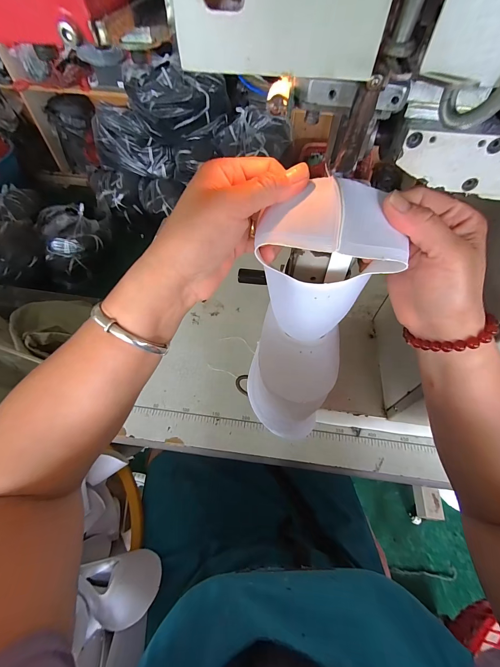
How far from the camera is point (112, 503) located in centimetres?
51.6

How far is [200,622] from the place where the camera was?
207mm

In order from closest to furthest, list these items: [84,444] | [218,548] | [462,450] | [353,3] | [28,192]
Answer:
[353,3], [84,444], [462,450], [218,548], [28,192]

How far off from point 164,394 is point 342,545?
390 millimetres

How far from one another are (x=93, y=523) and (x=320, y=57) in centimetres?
63.2

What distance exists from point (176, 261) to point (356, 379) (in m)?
0.355

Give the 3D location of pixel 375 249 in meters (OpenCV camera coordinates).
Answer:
(0.079, -0.053, 0.180)

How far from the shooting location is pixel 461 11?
90 mm

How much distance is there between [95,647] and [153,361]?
457mm

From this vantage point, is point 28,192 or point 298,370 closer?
point 298,370

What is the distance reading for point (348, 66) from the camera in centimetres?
10.3

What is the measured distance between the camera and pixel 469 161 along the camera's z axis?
16.5 centimetres

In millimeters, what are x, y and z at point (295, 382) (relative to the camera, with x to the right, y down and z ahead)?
(47, 50, 292)

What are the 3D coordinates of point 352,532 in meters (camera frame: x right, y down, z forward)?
(0.178, 0.347, 0.497)

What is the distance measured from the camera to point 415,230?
0.604 feet

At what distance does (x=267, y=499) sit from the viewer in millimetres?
555

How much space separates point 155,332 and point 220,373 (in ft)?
0.980

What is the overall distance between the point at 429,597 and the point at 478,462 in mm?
1090

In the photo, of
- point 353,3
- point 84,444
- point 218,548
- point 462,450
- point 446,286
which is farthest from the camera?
point 218,548

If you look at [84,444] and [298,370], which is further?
[298,370]

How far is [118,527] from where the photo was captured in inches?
20.20

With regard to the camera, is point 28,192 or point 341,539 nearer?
point 341,539

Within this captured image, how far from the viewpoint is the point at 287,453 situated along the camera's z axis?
429 mm
